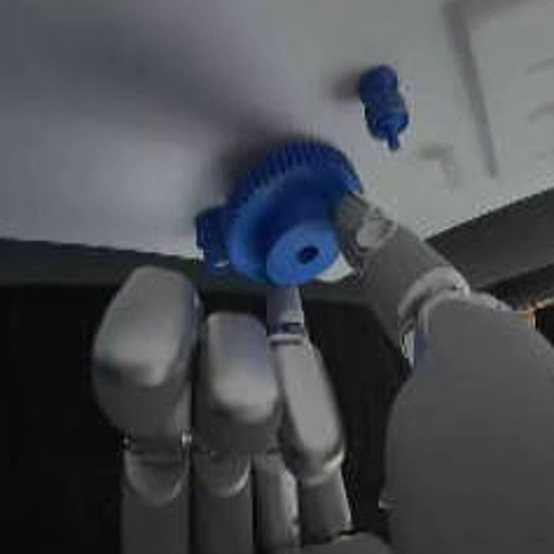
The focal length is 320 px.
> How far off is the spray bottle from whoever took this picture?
There isn't a spray bottle in this view.
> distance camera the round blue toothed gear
120 mm
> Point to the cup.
I can't spot any cup.
